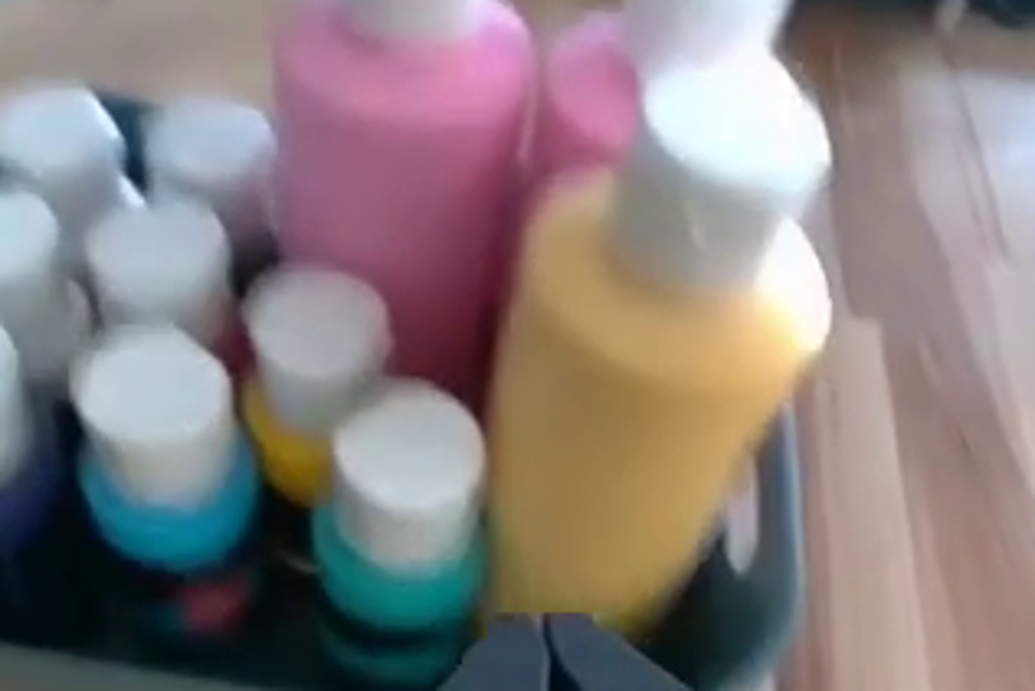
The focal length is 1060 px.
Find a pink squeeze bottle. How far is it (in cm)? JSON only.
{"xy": [404, 44], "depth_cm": 18.6}
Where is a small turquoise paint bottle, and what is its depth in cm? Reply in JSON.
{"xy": [394, 522], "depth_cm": 19.0}
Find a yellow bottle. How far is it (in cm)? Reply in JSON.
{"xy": [666, 335], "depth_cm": 15.9}
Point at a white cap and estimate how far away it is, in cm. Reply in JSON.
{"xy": [411, 450], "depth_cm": 19.3}
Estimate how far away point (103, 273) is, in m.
0.205
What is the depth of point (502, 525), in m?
0.210
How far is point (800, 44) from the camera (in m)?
0.467
